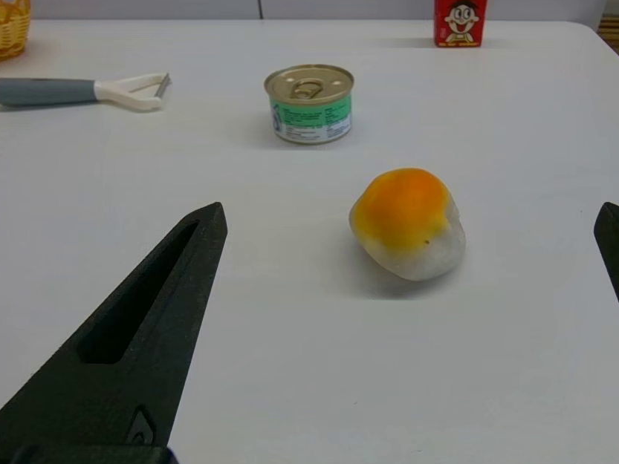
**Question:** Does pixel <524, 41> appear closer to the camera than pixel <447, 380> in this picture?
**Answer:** no

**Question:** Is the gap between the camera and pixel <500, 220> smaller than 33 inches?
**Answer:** yes

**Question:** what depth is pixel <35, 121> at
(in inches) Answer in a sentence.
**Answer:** The range from the camera to pixel <35, 121> is 19.7 inches.

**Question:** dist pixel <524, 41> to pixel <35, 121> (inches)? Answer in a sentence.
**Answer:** A straight line from pixel <524, 41> to pixel <35, 121> would be 23.5 inches long.

